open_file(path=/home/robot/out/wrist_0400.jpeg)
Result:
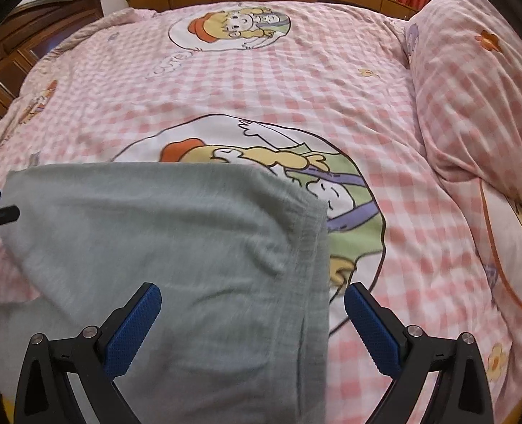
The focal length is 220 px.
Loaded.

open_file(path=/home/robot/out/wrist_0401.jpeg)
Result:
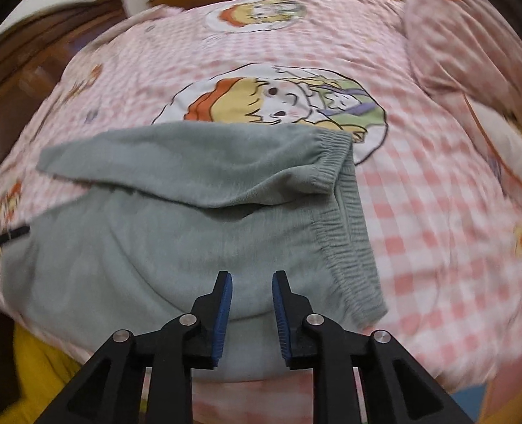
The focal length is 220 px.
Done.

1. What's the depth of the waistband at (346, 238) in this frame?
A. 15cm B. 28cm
A
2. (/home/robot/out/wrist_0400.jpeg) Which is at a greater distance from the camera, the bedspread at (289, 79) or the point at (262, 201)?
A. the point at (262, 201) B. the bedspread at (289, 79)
B
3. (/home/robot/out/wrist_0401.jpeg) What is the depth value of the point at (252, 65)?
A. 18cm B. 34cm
B
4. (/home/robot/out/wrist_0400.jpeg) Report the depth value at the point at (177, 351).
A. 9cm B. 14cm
B
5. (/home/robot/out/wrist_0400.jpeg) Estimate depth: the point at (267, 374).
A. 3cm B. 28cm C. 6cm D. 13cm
D
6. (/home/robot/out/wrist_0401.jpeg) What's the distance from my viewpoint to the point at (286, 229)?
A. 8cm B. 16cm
B
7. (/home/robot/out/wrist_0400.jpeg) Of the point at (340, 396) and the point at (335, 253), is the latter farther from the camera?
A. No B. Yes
B
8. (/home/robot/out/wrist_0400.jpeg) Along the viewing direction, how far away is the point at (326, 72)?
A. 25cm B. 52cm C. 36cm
C
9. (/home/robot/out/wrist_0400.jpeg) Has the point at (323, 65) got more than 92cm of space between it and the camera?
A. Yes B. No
B
